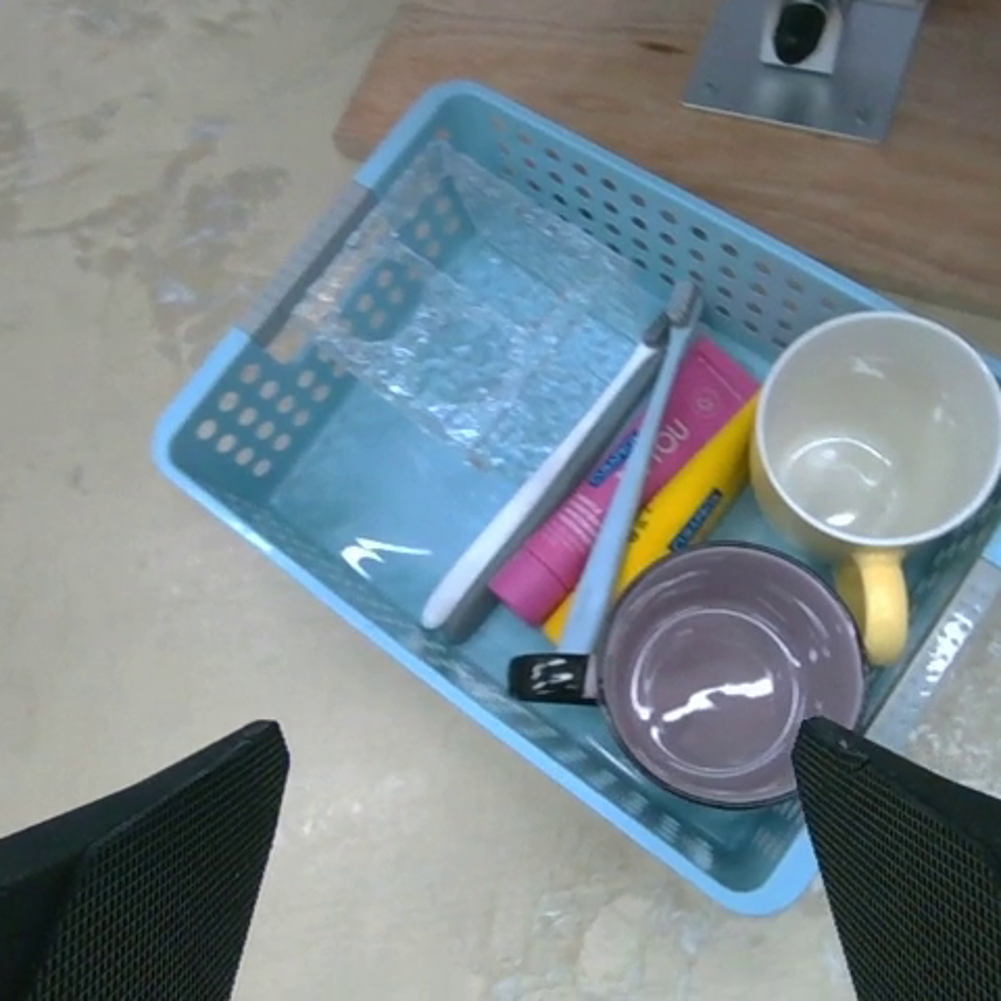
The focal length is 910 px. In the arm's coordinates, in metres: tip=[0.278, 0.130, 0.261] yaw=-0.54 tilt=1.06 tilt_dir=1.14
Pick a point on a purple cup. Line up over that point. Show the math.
Purple cup: pixel (724, 657)
Going straight down, the gripper lands at: (633, 769)
Offset right in the image ≈ 0.031 m
Offset up in the image ≈ 0.035 m
Image right, in the arm's axes = (cos(yaw), sin(yaw)) = (cos(-0.54), sin(-0.54)) = (0.858, -0.514)
Image up, in the arm's axes = (-sin(yaw), cos(yaw)) = (0.514, 0.858)
Move = offset right * image right + offset up * image up = 0.031 * (0.858, -0.514) + 0.035 * (0.514, 0.858) = (0.045, 0.014) m
Target = tip + move = (0.278, 0.130) + (0.045, 0.014) = (0.323, 0.144) m
Distance to move = sqrt(0.045^2 + 0.014^2) = 0.047 m
Lined up before the move (within 0.02 m)? 0.047 >= 0.02, so no
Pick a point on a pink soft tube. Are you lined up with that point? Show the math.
Pink soft tube: pixel (534, 578)
Going straight down, the gripper lands at: (633, 769)
Offset right in the image ≈ -0.044 m
Offset up in the image ≈ 0.079 m
Image right, in the arm's axes = (cos(yaw), sin(yaw)) = (cos(-0.54), sin(-0.54)) = (0.858, -0.514)
Image up, in the arm's axes = (-sin(yaw), cos(yaw)) = (0.514, 0.858)
Move = offset right * image right + offset up * image up = -0.044 * (0.858, -0.514) + 0.079 * (0.514, 0.858) = (0.003, 0.090) m
Target = tip + move = (0.278, 0.130) + (0.003, 0.090) = (0.281, 0.220) m
Distance to move = sqrt(0.003^2 + 0.090^2) = 0.090 m
Lined up (within 0.02 m)? 0.090 >= 0.02, so no
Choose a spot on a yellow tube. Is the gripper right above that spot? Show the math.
Yellow tube: pixel (705, 484)
Going straight down, the gripper lands at: (633, 769)
Offset right in the image ≈ 0.029 m
Offset up in the image ≈ 0.113 m
Image right, in the arm's axes = (cos(yaw), sin(yaw)) = (cos(-0.54), sin(-0.54)) = (0.858, -0.514)
Image up, in the arm's axes = (-sin(yaw), cos(yaw)) = (0.514, 0.858)
Move = offset right * image right + offset up * image up = 0.029 * (0.858, -0.514) + 0.113 * (0.514, 0.858) = (0.083, 0.082) m
Target = tip + move = (0.278, 0.130) + (0.083, 0.082) = (0.361, 0.212) m
Distance to move = sqrt(0.083^2 + 0.082^2) = 0.117 m
Lined up (within 0.02 m)? 0.117 >= 0.02, so no
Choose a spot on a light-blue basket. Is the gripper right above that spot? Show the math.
Light-blue basket: pixel (263, 397)
Going straight down, the gripper lands at: (633, 769)
Offset right in the image ≈ -0.158 m
Offset up in the image ≈ 0.158 m
Image right, in the arm's axes = (cos(yaw), sin(yaw)) = (cos(-0.54), sin(-0.54)) = (0.858, -0.514)
Image up, in the arm's axes = (-sin(yaw), cos(yaw)) = (0.514, 0.858)
Move = offset right * image right + offset up * image up = -0.158 * (0.858, -0.514) + 0.158 * (0.514, 0.858) = (-0.054, 0.217) m
Target = tip + move = (0.278, 0.130) + (-0.054, 0.217) = (0.224, 0.347) m
Distance to move = sqrt((-0.054)^2 + 0.217^2) = 0.224 m
Lined up (within 0.02 m)? 0.224 >= 0.02, so no
